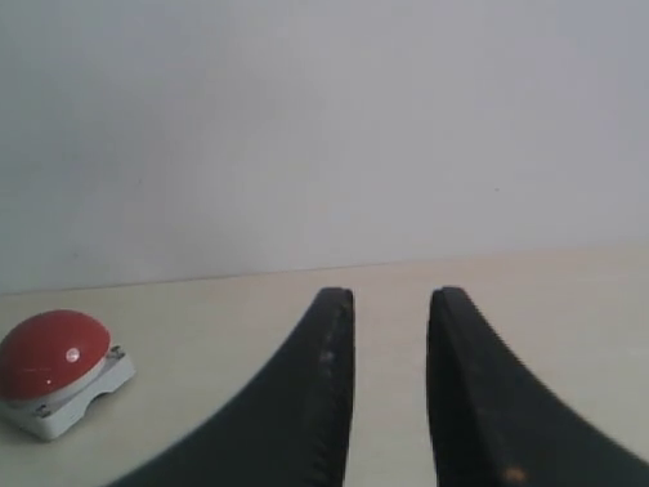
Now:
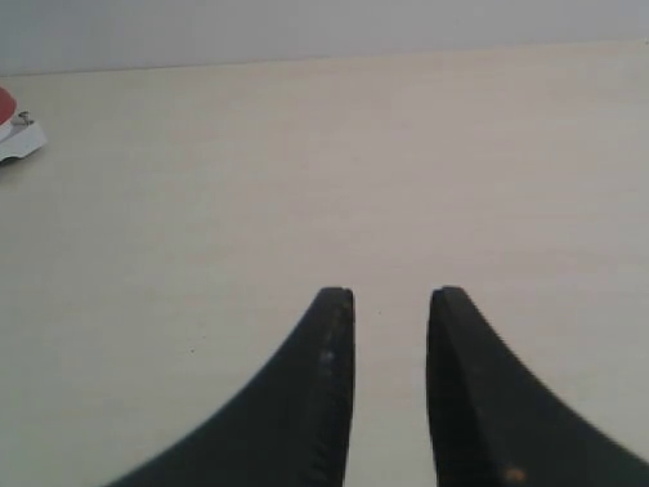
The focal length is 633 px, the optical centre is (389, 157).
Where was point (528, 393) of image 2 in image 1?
on the gripper
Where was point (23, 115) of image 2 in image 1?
[116, 349]
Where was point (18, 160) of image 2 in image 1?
[109, 396]
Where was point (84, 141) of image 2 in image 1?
[169, 368]
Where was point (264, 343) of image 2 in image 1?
out of view
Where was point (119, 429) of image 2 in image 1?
out of view
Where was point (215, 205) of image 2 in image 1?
hidden
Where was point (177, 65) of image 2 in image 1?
[256, 272]
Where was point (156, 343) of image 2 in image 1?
out of view
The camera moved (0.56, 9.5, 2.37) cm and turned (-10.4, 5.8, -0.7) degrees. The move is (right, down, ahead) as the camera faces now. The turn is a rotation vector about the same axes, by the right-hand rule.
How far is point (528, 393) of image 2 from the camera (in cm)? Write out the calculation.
Match in image 1: it moves with the camera, so can't triangulate
Depth: about 8.1 cm
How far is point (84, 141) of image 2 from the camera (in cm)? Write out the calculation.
Match in image 1: (169, 368)
Lens distortion: small
Without the rotation = (169, 368) rotated by (10.4, -5.8, 0.7) degrees = (104, 249)
Parallax in y = 249 - 141 = 108 px
Pixels from centre = 249 - 157 = 92 px
Depth = (focal length * move down - pixels from centre * move ahead) / parallax = (633 * 9.5 - 92 * 2.37) / 108 = (6013.5 - 218.04) / 108 = 5795.46 / 108 = 53.7 cm
